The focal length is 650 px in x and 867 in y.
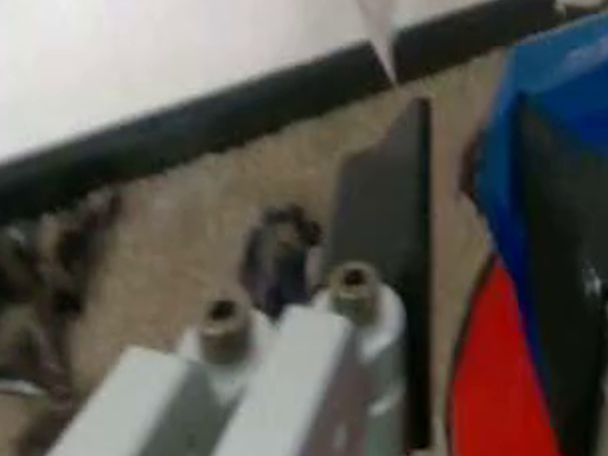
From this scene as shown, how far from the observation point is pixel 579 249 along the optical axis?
9.2cm

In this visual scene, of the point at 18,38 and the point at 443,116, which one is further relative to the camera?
the point at 443,116

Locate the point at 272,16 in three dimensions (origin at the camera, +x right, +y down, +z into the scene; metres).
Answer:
(-0.018, -0.094, 0.384)

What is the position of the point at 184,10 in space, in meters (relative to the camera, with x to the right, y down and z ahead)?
(-0.063, -0.088, 0.357)

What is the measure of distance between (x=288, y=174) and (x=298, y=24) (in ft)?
0.304

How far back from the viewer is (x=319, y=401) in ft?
0.243

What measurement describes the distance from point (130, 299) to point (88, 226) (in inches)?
1.81

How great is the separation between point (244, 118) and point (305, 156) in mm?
50

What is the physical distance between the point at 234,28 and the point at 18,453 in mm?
222

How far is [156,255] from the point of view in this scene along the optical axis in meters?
0.449

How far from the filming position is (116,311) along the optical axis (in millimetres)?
440

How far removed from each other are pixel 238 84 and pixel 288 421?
1.211ft

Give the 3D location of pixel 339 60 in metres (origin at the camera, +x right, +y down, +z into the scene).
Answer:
(0.025, -0.085, 0.437)

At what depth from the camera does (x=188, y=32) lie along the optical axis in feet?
1.221

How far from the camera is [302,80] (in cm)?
43.9

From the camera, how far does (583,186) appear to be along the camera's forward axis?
10.1 cm

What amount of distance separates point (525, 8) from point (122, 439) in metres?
0.456

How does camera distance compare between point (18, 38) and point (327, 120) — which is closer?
point (18, 38)

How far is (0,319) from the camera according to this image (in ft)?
1.419

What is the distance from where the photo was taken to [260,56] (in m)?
0.413
